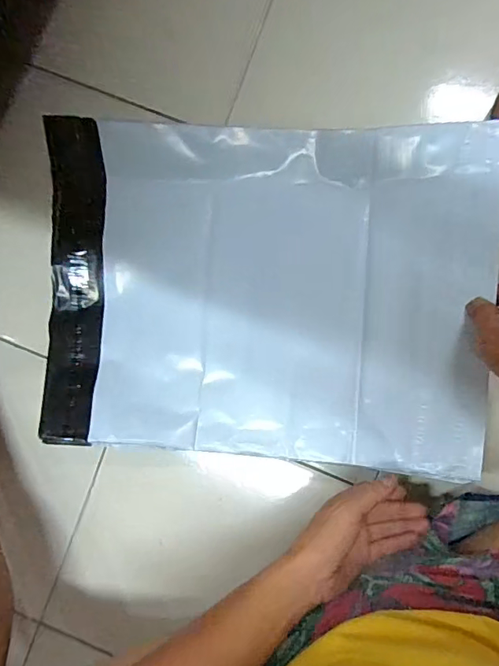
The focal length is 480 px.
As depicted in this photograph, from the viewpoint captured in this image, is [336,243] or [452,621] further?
[336,243]

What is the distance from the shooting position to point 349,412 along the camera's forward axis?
48.5 centimetres

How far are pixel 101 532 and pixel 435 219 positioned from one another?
507 millimetres

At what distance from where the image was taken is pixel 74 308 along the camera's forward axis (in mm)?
553

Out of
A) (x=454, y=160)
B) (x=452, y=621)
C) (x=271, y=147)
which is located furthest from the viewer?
(x=271, y=147)

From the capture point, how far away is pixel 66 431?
1.701ft

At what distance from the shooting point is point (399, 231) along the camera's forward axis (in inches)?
19.68

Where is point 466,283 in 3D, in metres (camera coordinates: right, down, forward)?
(0.209, -0.046, 0.457)

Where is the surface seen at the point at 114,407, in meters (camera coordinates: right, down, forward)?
(-0.145, 0.083, 0.527)

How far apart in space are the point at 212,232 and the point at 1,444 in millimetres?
345

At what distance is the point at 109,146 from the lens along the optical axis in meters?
0.55

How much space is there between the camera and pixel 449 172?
1.591 feet

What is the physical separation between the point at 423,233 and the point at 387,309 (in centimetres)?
8.3

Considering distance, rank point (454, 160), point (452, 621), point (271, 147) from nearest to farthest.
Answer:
point (452, 621), point (454, 160), point (271, 147)

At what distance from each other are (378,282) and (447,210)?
93mm

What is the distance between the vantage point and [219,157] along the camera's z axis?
0.54 meters

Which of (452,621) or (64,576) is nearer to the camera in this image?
(452,621)

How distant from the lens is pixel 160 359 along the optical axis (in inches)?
21.15

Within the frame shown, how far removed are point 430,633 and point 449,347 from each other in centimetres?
25.3

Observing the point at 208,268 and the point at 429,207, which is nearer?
the point at 429,207

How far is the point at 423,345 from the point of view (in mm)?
464

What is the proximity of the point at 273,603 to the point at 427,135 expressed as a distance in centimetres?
45.6

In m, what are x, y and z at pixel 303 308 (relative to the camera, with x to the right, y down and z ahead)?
(0.059, -0.023, 0.517)
